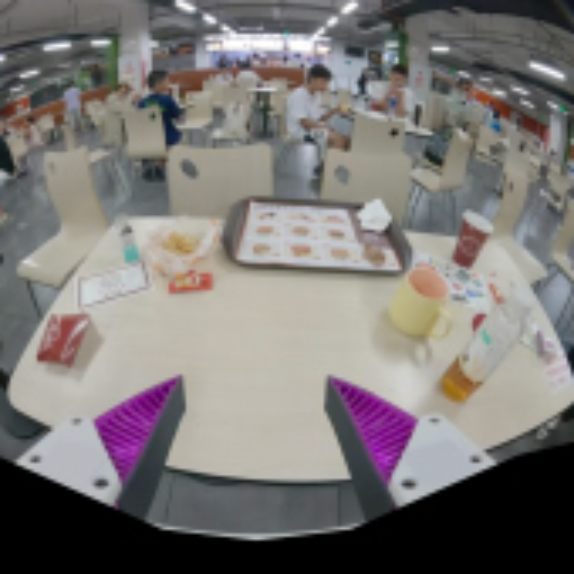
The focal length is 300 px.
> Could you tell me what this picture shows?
A gripper with two purple-lined fingers faces a pale table holding a tray, a mug, a drink cup and some food, in a busy cafeteria with people seated in the background.
> Distance from the point at (x=251, y=352) to the bottle at (x=491, y=339)? Answer in m. No need to be exact.
around 0.35 m
> How far does the surface at (x=346, y=163) sit from the surface at (x=487, y=204)? Answer in m. No need to be exact.
around 3.46 m
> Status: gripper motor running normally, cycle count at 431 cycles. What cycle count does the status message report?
The reported count is 431 cycles.
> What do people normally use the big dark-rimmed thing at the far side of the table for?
Carrying food and drinks
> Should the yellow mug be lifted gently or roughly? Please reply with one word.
Gently
> How far away does the bottle at (x=491, y=339) sit from the point where this was shot? Answer in m. No need to be exact.
around 0.31 m
